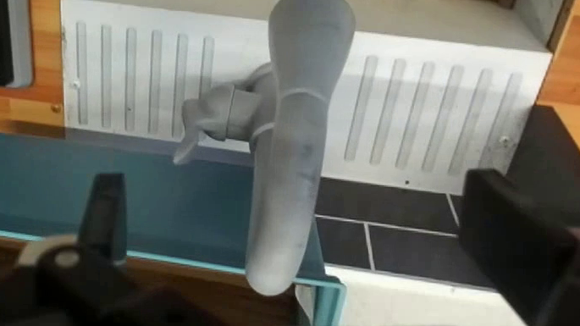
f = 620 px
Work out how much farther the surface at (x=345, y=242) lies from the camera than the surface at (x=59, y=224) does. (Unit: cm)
6.8 centimeters

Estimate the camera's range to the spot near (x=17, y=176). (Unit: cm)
39.0 centimeters

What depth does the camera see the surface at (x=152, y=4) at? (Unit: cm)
41.5 centimeters

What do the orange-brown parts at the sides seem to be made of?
They seem to be made of wood.

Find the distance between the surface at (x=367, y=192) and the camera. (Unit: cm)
46.0 centimeters

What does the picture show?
A grey, faucet-like object stands in front of a white slotted panel, with a teal surface and dark tiles below and dark gripper fingers at the edges.

